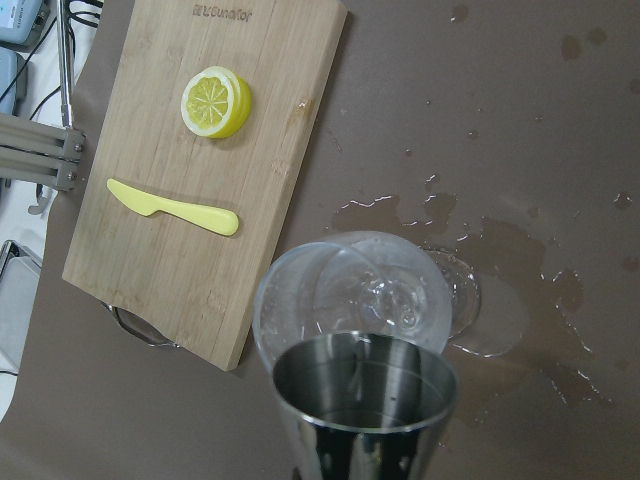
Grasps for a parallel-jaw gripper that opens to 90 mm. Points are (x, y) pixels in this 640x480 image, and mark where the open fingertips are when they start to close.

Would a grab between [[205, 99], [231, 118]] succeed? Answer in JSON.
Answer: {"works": false, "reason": "too_narrow"}

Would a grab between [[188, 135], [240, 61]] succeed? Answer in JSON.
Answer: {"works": true}

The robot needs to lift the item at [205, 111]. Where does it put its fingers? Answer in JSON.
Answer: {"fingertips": [[202, 148], [239, 62]]}

